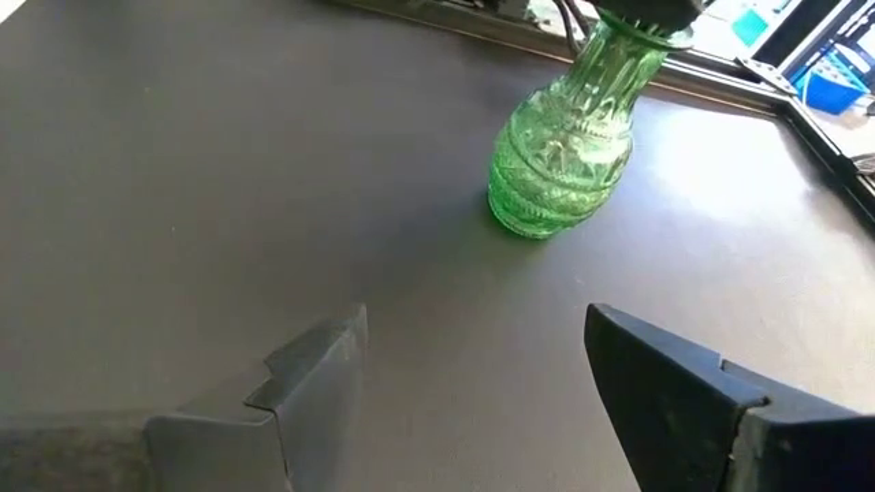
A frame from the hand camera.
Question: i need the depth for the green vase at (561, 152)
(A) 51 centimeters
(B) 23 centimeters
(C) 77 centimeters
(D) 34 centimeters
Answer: B

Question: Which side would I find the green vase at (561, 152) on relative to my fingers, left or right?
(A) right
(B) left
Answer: A

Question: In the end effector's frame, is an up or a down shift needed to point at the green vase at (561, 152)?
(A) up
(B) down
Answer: A

